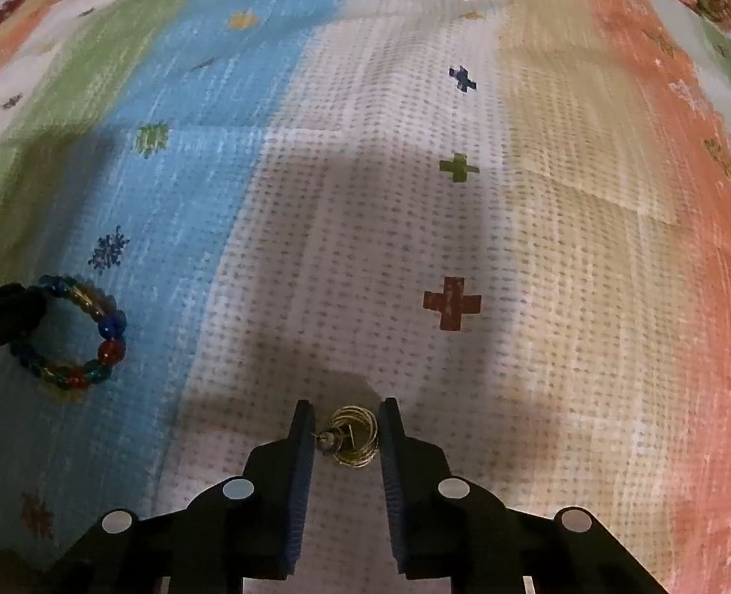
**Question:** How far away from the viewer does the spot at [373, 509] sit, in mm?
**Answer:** about 108 millimetres

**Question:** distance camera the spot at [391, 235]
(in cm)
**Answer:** about 14.2 centimetres

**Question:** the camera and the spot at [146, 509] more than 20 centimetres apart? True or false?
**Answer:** false

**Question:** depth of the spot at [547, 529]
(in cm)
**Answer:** about 6.5 centimetres

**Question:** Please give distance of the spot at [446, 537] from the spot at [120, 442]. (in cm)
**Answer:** about 11.3 centimetres

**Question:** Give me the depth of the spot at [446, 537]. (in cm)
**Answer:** about 6.6 centimetres

